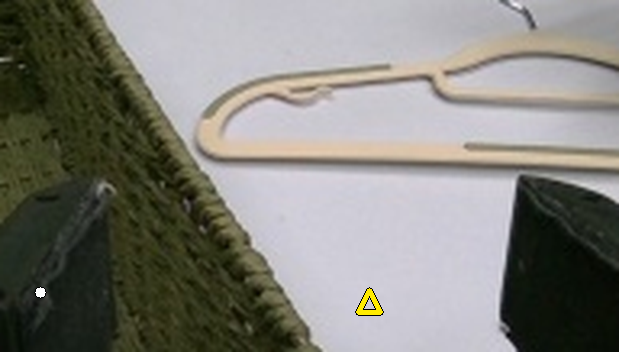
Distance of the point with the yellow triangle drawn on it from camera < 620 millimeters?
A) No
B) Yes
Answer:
B) Yes
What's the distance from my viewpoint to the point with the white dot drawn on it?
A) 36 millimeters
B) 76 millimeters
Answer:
B) 76 millimeters
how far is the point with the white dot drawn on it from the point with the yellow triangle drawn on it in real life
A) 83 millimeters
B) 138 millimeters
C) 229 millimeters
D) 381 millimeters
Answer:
C) 229 millimeters
